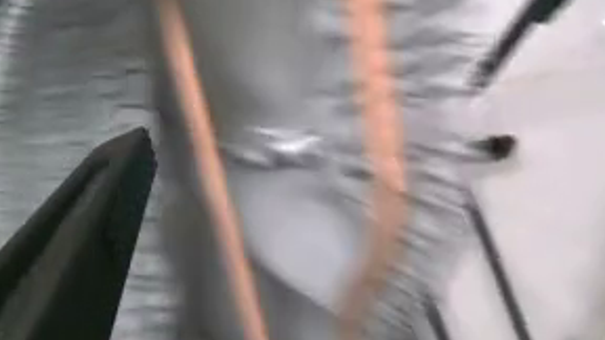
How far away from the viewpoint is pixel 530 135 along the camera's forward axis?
132.0 cm

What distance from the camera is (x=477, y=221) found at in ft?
3.964

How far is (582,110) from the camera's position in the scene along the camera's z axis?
1370 millimetres

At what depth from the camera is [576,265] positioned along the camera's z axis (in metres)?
1.217

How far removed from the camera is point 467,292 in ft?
3.775

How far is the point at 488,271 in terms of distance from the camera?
3.844ft

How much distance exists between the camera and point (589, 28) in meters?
1.470
